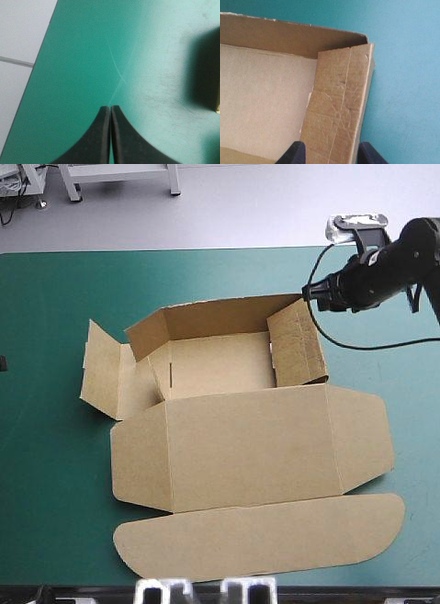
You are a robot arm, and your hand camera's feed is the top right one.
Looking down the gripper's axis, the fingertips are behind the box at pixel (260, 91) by 24.8 centimetres.
